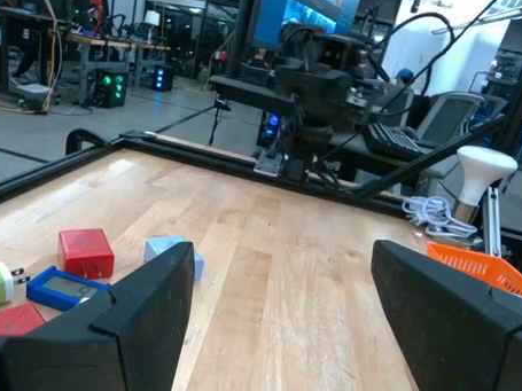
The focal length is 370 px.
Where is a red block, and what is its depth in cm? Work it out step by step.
Location: (85, 251)
Opposite edges: (59, 254), (113, 254)
Apparent size = 113 - 59 = 54 px
Actual size ≈ 5.2 cm
Distance = focal length * actual size / apparent size = 370 * 5.2 / 54 = 35.6 cm
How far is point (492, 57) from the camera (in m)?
3.822
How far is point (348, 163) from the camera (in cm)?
104.2
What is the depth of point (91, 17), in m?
3.815
